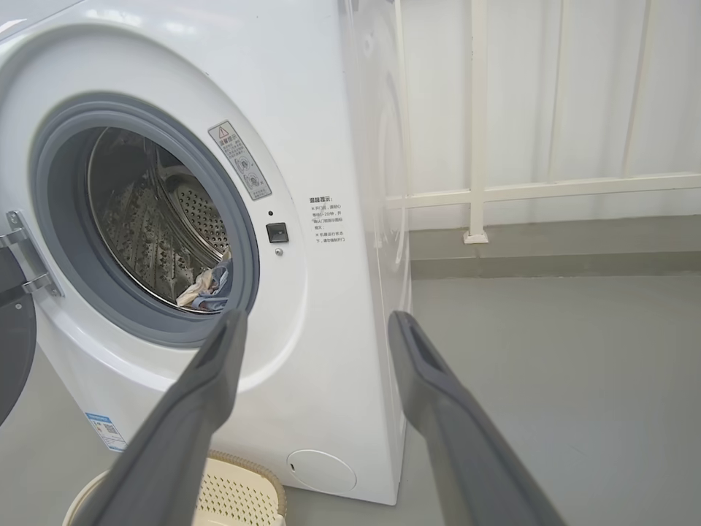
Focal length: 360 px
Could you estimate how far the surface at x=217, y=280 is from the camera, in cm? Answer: 56.5cm
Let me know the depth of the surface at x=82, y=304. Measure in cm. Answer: 49.8cm
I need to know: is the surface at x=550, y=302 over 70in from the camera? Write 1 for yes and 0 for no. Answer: 0
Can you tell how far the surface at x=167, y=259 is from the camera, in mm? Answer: 700mm
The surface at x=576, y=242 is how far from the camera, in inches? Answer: 42.0in
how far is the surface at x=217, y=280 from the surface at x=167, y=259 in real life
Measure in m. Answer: 0.212m
